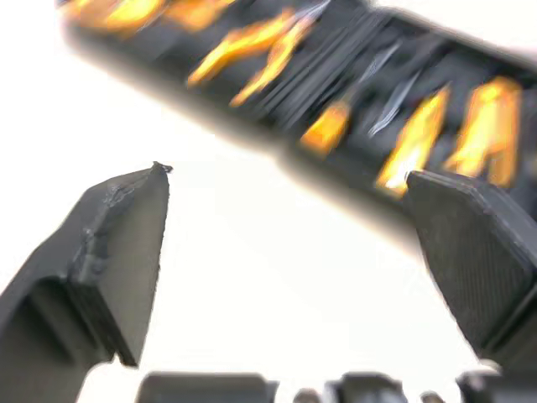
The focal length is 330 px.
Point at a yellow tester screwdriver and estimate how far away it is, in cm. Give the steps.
Location: (418, 136)
Edges: (402, 131), (431, 146)
Size in pixels = √((431 - 402)² + (146 - 131)²) = 33 px
Physical size ≈ 2.1 cm
Depth = focal length × physical size / size in pixels = 330 × 2.1 / 33 = 21.0 cm
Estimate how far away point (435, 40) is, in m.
0.30
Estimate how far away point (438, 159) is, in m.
0.20
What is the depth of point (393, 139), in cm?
20.8
